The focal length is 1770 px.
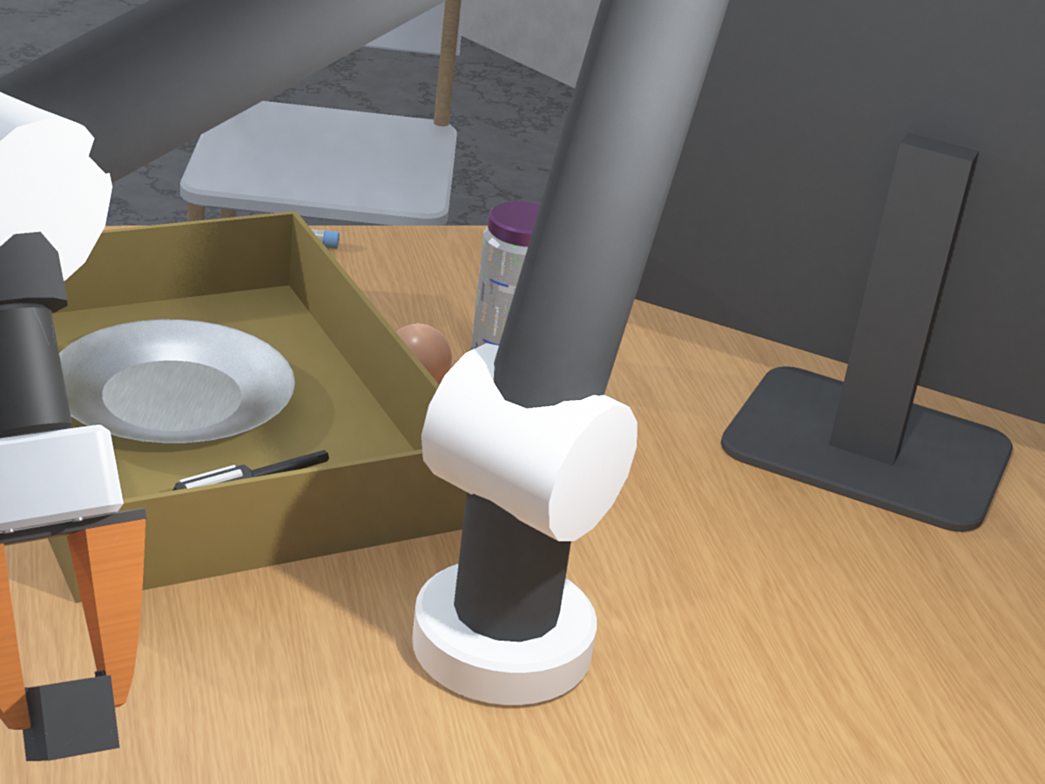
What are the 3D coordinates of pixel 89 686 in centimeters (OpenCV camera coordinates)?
(-20.7, 14.1, 84.4)

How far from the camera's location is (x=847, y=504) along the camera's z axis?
1408 millimetres

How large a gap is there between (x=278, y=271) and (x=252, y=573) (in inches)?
16.97

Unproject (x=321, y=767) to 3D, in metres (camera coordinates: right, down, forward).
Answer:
(-0.123, 0.230, 1.084)

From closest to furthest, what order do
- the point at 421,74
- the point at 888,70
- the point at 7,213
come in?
the point at 7,213 → the point at 888,70 → the point at 421,74

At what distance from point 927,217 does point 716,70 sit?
0.203 metres

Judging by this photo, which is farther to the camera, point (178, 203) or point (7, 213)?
point (178, 203)

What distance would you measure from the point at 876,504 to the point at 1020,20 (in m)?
0.388

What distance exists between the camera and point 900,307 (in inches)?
54.55

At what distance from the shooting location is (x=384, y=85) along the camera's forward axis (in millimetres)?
4612

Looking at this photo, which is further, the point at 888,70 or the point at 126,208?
the point at 126,208

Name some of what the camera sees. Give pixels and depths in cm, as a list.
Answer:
- monitor (871, 238): 140.0 cm
- plate (174, 381): 144.1 cm

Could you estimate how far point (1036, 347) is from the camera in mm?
1381

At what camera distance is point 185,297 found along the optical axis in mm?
1572

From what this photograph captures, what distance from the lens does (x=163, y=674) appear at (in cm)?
114.1

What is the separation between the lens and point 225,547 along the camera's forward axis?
122.6cm

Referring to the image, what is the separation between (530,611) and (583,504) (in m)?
0.091

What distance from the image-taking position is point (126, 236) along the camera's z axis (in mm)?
1516
